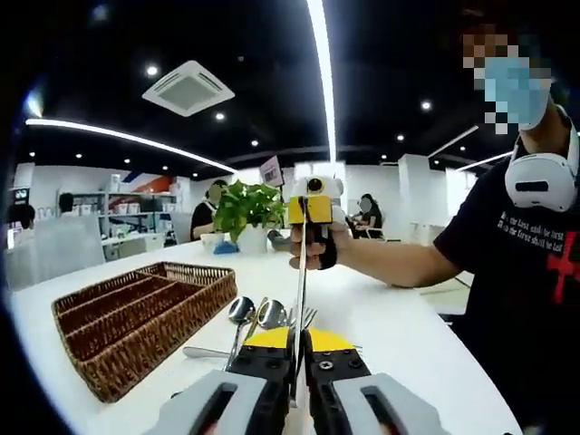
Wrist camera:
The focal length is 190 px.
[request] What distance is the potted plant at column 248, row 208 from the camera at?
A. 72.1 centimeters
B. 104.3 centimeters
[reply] A
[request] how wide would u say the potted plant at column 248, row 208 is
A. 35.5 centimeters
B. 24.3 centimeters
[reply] B
